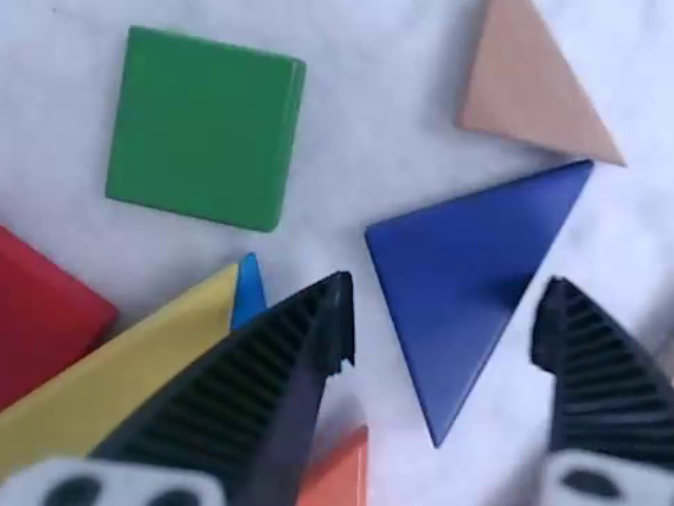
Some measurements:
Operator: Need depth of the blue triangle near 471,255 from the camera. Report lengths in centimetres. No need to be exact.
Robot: around 13 cm
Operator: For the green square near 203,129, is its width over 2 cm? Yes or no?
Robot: yes
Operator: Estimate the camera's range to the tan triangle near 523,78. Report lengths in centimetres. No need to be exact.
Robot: around 12 cm
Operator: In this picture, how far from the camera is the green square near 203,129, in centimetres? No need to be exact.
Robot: around 12 cm
